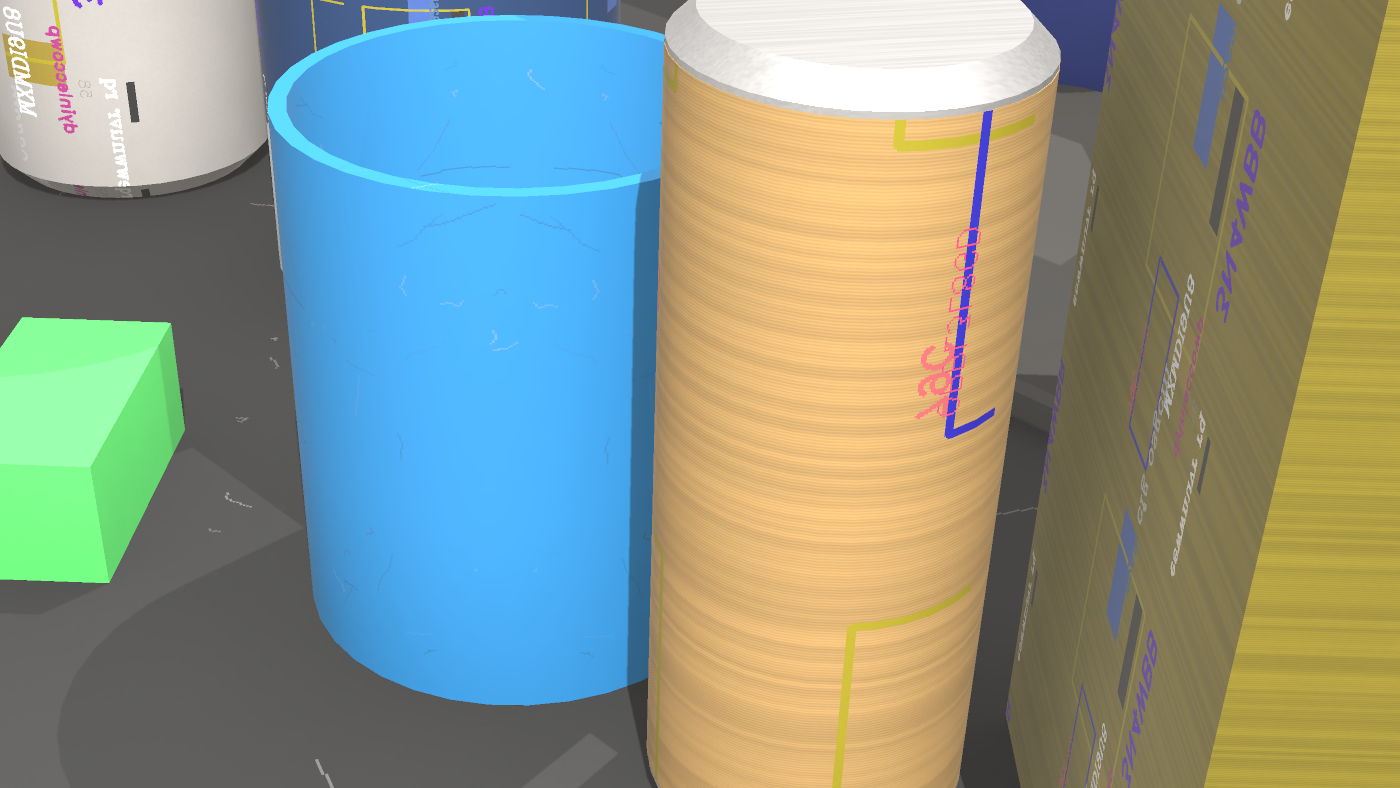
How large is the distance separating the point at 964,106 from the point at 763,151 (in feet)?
0.083

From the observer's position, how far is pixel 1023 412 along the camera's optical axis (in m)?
0.406

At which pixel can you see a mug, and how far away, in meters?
(477, 347), 0.284 meters

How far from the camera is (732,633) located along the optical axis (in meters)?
0.266

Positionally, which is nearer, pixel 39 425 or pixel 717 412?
pixel 717 412

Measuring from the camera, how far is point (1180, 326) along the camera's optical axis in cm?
21.7

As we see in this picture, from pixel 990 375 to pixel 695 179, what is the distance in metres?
0.050

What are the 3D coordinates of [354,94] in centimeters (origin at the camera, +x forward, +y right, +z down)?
(32.8, -6.3, -5.4)

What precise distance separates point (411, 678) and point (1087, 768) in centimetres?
12.5

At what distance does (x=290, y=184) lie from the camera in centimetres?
28.9

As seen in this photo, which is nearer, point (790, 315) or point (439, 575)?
point (790, 315)

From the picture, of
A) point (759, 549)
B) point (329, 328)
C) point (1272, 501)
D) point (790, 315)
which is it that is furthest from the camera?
point (329, 328)

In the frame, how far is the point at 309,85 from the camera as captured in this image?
315 millimetres

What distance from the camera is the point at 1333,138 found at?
0.167 m

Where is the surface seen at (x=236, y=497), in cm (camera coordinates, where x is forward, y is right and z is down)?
(37.4, -9.6, 2.1)

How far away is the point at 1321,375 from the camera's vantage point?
0.174 meters

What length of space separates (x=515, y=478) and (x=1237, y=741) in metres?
0.135

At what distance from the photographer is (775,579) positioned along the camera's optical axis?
0.258 meters
